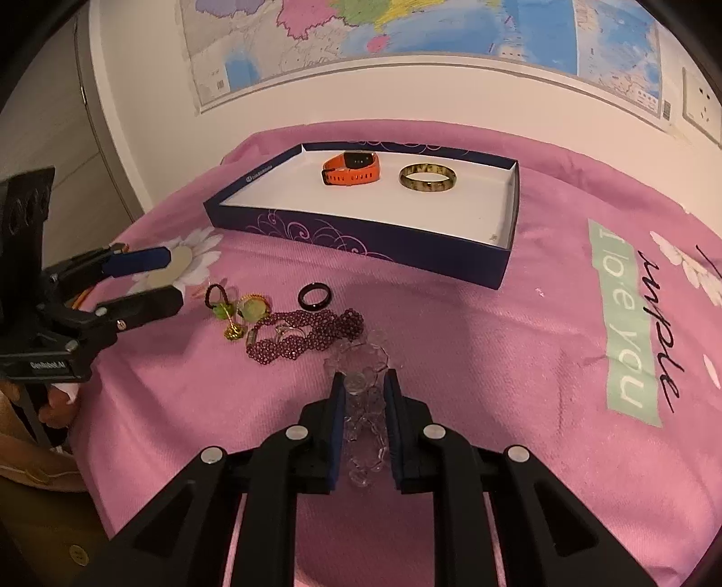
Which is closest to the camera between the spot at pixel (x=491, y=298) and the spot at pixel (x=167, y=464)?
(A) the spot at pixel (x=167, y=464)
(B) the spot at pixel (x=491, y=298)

(A) the spot at pixel (x=167, y=464)

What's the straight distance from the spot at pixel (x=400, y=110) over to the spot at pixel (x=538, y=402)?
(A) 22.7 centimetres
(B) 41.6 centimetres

(B) 41.6 centimetres

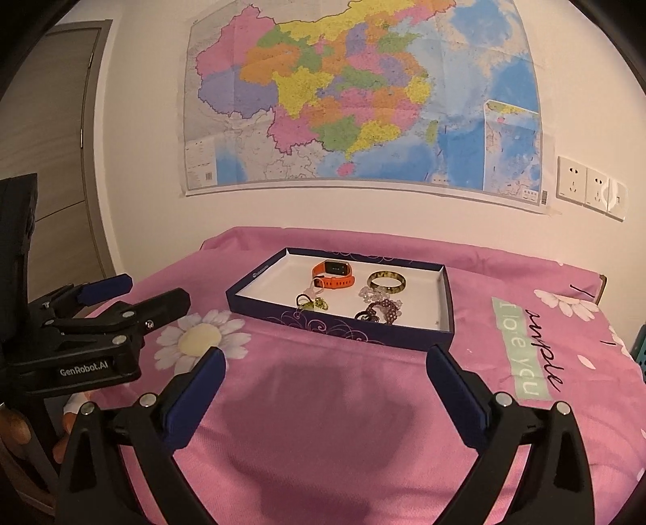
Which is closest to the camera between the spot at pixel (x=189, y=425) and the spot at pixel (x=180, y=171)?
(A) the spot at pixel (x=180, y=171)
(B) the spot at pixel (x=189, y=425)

(B) the spot at pixel (x=189, y=425)

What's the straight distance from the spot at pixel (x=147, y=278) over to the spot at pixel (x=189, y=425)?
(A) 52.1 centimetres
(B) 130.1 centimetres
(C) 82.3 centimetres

(A) 52.1 centimetres

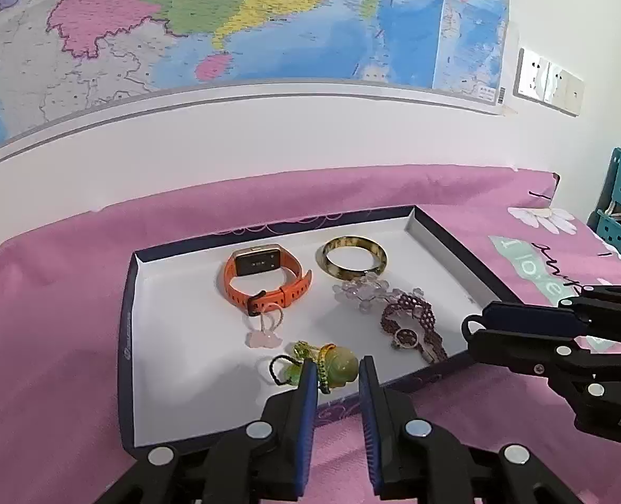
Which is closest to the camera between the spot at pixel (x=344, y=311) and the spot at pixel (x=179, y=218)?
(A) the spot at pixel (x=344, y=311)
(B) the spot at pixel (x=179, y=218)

(A) the spot at pixel (x=344, y=311)

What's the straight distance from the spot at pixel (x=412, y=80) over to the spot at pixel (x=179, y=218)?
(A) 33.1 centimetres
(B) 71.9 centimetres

(A) 33.1 centimetres

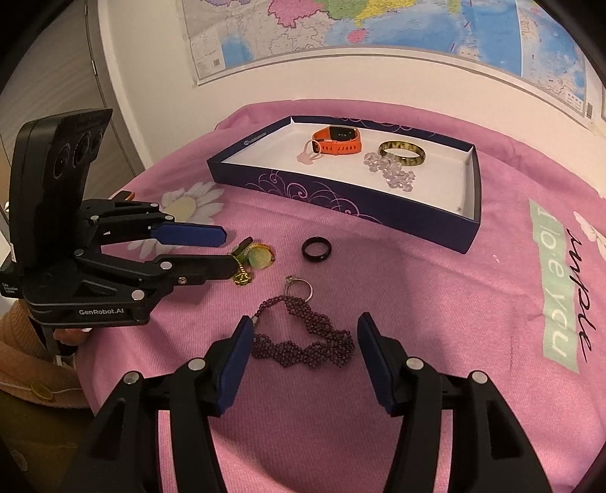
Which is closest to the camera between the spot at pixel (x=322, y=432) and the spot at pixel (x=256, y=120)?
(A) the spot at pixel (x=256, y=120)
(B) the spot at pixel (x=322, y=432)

(B) the spot at pixel (x=322, y=432)

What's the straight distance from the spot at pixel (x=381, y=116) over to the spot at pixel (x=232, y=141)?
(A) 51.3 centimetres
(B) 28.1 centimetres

(B) 28.1 centimetres

